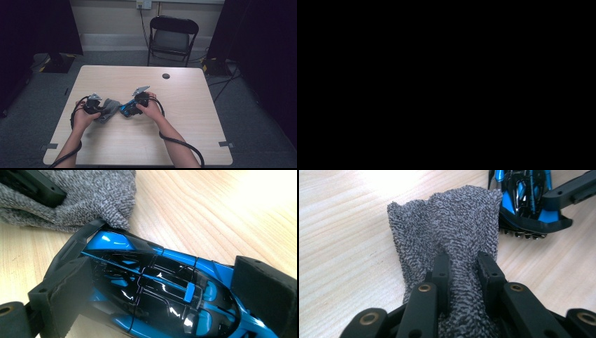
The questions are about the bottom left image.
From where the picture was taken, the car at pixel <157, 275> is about 91 mm away.
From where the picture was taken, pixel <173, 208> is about 167 mm away.
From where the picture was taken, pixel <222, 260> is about 133 mm away.
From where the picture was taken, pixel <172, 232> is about 150 mm away.
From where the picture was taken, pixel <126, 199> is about 128 mm away.
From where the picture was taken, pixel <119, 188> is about 128 mm away.
